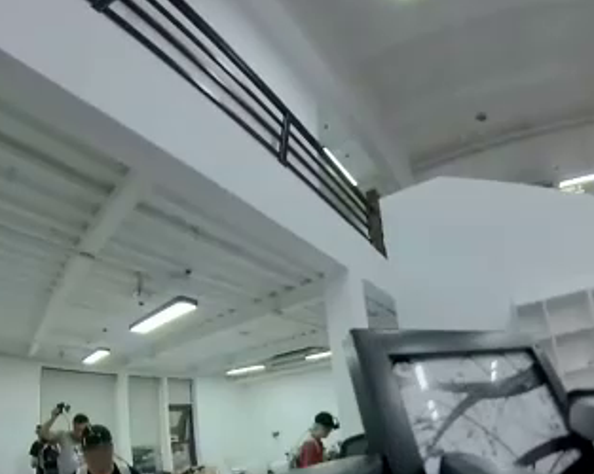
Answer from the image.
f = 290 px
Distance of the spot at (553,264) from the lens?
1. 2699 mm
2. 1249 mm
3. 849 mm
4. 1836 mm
4. 1836 mm
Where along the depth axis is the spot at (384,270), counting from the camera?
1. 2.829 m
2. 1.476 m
1. 2.829 m
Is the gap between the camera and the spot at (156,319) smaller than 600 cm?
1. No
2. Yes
2. Yes
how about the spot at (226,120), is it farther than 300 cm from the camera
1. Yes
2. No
2. No
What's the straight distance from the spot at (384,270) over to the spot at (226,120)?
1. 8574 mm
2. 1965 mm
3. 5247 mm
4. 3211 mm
2. 1965 mm
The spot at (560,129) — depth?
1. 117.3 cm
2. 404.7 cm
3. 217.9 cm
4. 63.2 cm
2. 404.7 cm
